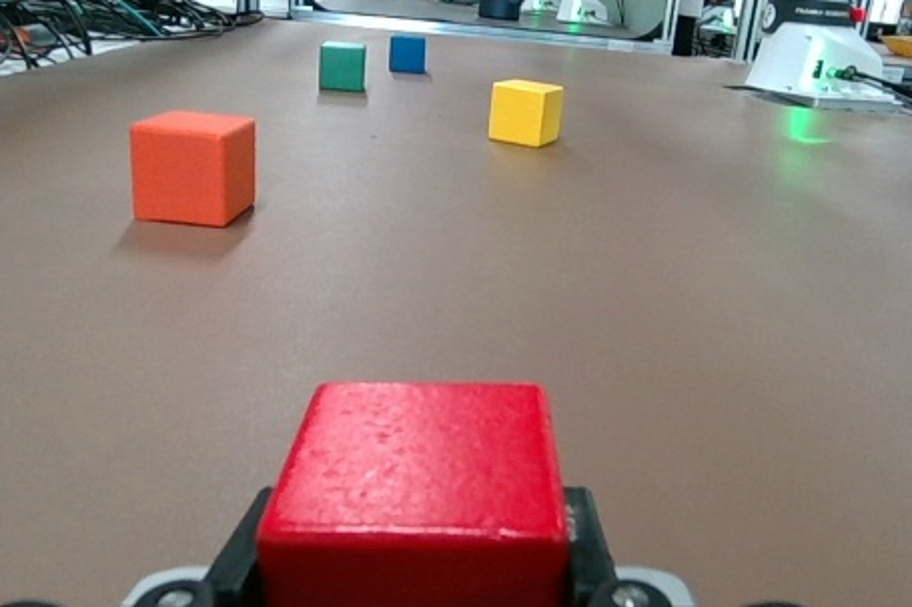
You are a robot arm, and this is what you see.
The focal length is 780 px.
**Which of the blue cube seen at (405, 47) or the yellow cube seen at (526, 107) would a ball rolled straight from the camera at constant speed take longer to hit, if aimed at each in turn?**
the blue cube

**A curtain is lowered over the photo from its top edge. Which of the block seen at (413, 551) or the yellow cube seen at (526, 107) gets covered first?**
the yellow cube

